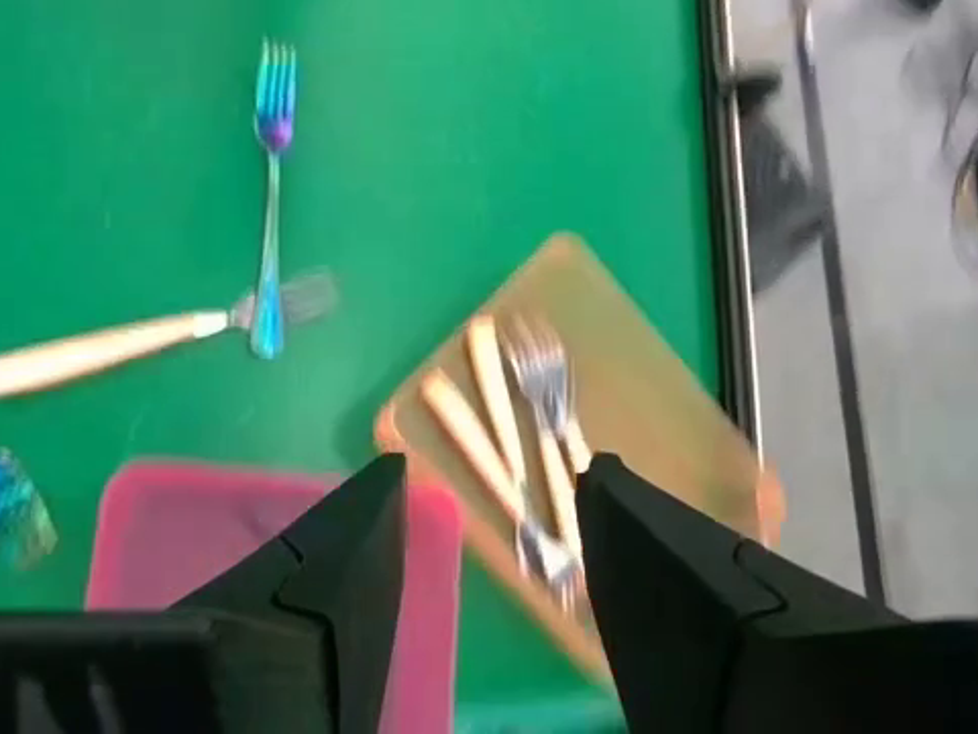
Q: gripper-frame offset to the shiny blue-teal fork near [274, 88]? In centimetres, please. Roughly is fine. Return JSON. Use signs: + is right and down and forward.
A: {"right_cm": -12, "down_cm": -8, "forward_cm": 40}
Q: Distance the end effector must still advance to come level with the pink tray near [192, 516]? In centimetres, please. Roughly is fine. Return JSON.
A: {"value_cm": 23}
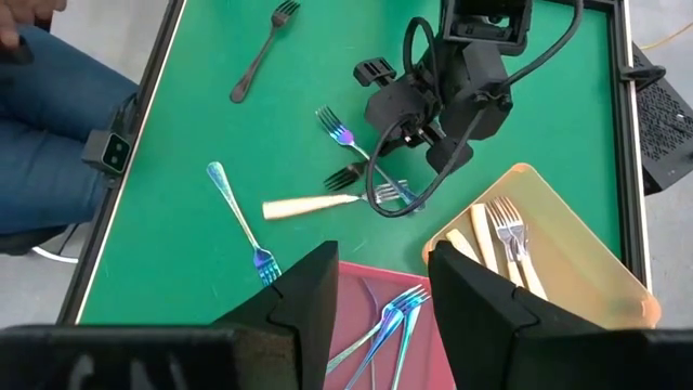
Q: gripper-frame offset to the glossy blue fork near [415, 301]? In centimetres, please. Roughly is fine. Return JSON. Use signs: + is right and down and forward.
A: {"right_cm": 7, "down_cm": 24, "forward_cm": 29}
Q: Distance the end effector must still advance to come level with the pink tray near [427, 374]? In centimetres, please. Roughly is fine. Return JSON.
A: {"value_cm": 24}
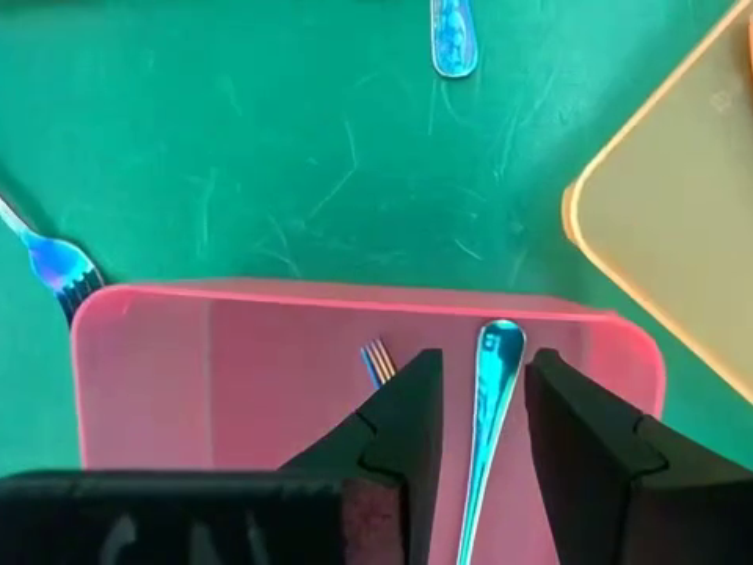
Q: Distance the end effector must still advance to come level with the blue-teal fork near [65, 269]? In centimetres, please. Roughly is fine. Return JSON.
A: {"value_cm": 12}
